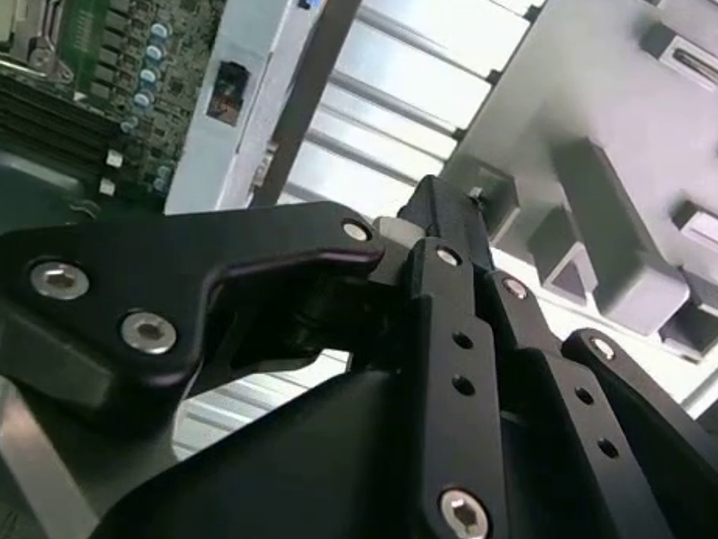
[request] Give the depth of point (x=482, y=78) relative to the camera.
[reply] roughly 34.5 cm
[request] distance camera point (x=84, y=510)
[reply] roughly 6.7 cm
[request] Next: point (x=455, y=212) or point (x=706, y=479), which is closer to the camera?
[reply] point (x=706, y=479)
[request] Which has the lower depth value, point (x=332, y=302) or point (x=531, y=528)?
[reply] point (x=531, y=528)
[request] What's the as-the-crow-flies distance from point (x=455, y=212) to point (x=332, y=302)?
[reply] roughly 5.3 cm
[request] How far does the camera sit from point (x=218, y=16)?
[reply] roughly 32.2 cm
